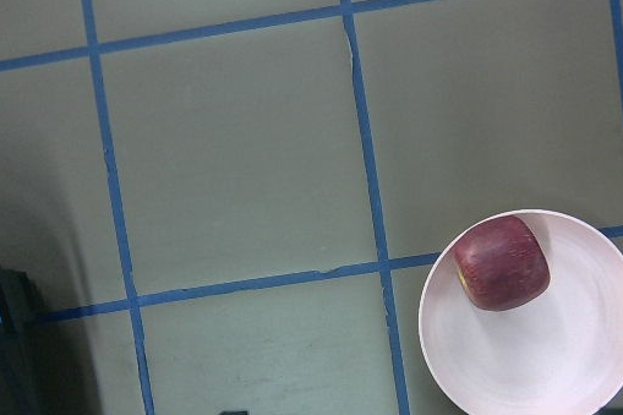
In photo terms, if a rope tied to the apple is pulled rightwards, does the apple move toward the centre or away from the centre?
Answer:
away from the centre
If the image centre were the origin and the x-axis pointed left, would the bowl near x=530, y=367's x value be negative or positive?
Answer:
negative
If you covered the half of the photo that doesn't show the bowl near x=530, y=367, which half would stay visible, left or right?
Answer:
right
